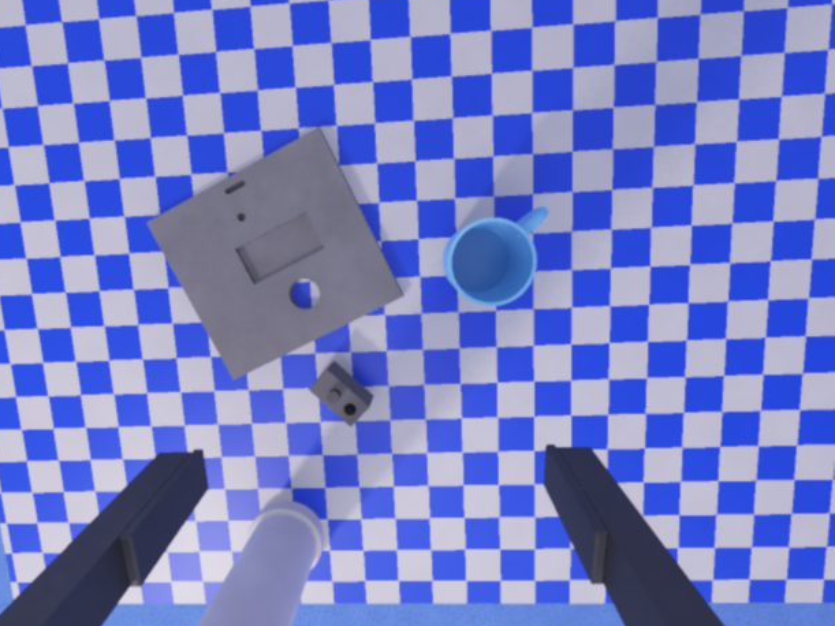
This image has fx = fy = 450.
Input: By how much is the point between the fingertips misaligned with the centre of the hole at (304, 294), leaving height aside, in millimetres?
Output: 117
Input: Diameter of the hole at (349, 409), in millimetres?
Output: 14
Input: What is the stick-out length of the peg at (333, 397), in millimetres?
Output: 9
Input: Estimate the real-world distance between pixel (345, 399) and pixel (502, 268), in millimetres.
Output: 221
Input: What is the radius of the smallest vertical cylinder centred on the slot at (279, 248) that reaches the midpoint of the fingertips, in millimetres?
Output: 155
